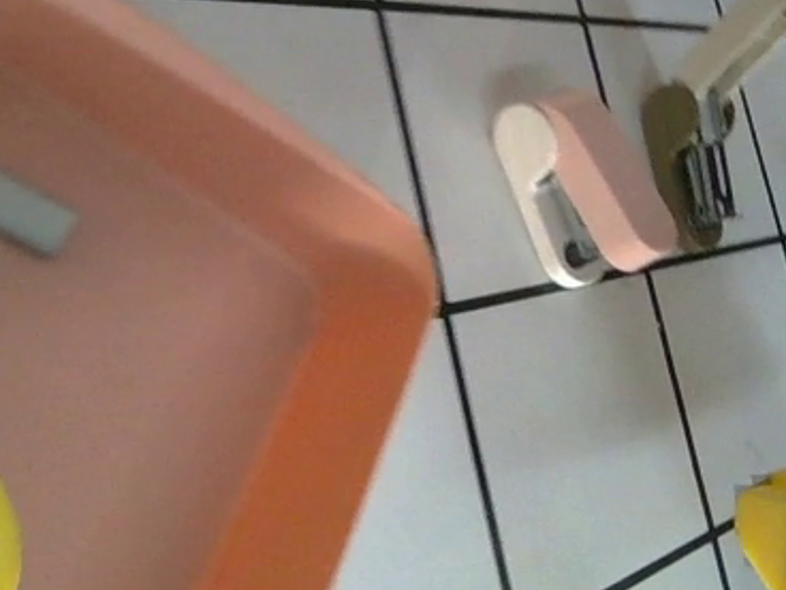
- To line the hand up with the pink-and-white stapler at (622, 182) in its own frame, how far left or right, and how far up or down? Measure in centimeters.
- The gripper should go 6.3cm right and 3.8cm down.
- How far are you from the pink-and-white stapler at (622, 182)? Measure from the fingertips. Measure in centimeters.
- 18.9cm.
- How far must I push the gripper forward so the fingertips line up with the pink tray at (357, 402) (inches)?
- About 3.6in, forward only.
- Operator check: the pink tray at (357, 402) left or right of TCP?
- Left, I think.
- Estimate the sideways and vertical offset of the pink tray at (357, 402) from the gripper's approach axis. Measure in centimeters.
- The gripper should go 1.6cm left and 5.9cm down.
